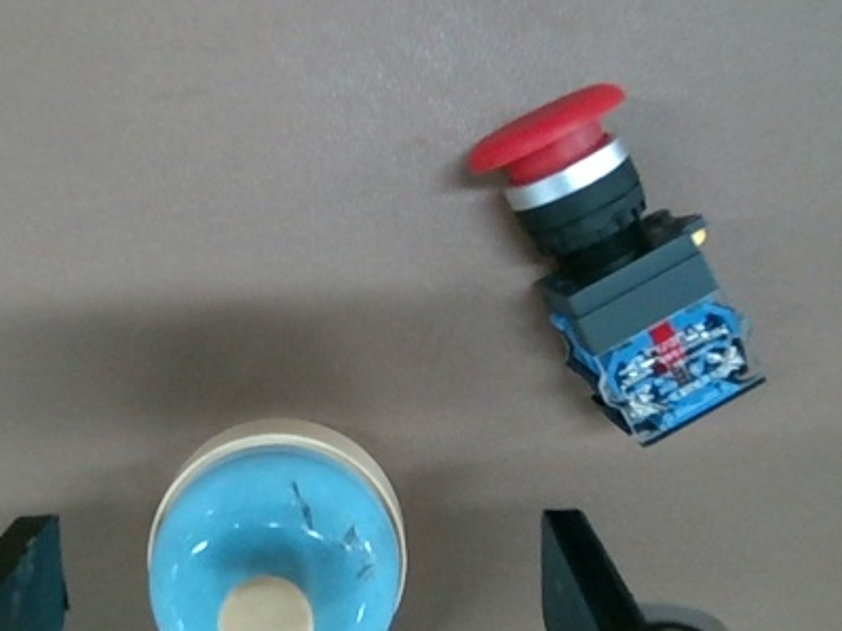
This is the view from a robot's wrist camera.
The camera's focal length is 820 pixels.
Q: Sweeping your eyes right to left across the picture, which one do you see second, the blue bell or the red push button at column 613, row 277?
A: The blue bell.
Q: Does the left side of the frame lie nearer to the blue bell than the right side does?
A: Yes.
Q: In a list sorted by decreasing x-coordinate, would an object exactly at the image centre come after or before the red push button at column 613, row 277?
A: After.
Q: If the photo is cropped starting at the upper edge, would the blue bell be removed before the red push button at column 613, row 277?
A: No.
